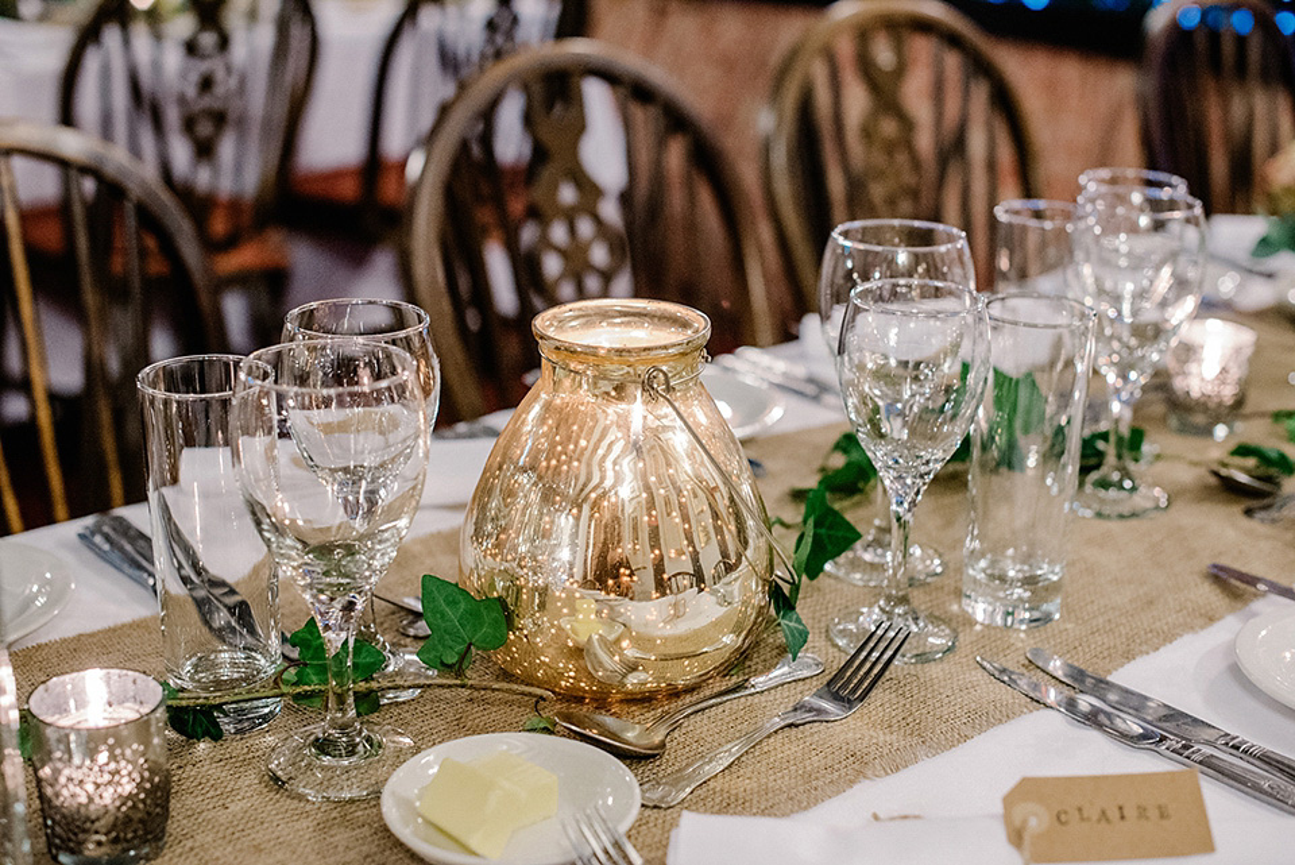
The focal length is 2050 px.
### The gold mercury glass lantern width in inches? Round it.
6

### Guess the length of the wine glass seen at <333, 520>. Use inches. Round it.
7

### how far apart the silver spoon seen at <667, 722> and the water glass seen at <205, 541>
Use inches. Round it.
8

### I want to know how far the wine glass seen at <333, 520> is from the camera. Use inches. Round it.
30

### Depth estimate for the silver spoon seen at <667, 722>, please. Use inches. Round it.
32

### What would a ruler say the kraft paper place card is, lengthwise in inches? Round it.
3

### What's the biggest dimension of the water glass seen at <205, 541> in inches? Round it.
6

